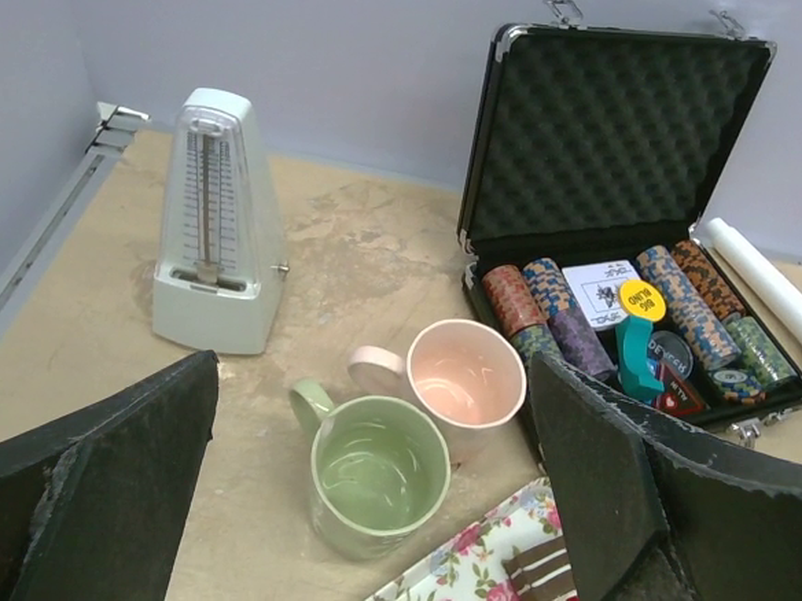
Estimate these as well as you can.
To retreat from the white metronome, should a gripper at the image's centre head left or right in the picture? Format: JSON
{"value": "right"}
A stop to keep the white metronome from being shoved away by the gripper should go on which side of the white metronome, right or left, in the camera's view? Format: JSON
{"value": "left"}
